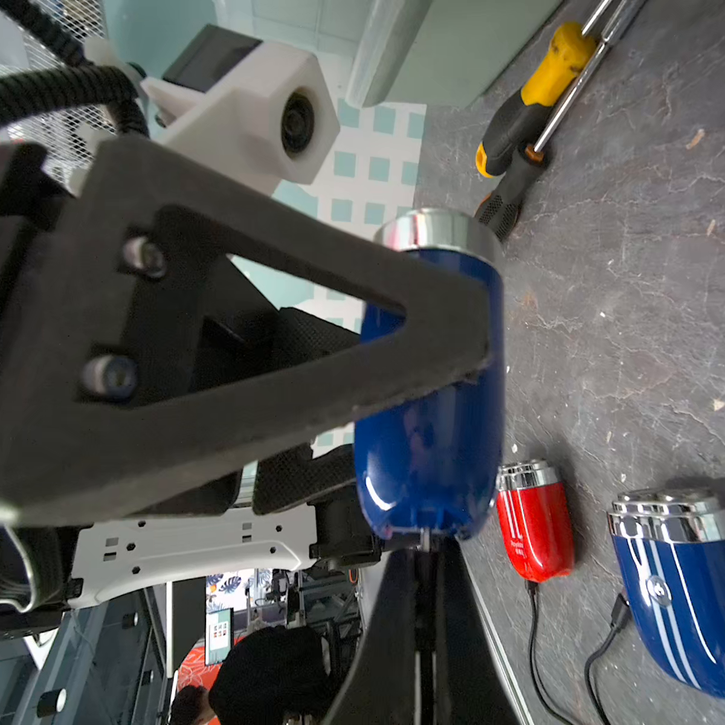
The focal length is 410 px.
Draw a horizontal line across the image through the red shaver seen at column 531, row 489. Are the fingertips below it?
Yes.
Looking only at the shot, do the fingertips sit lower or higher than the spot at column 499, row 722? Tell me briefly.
In the shot, the fingertips appear higher than the spot at column 499, row 722.
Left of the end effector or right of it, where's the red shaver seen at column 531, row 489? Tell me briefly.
Pretty sure it's right.
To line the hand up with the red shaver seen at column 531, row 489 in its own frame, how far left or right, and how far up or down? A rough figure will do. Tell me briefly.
The gripper should go 7 centimeters right and 10 centimeters down.
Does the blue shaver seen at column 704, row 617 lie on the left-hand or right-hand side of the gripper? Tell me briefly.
Right.
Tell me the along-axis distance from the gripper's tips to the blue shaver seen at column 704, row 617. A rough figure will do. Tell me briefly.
Roughly 4 centimeters ahead of the tips.
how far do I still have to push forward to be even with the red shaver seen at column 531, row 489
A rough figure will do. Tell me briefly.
13 centimeters along the approach axis.
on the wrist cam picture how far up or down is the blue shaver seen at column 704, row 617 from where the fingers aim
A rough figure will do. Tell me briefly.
About 7 centimeters down.
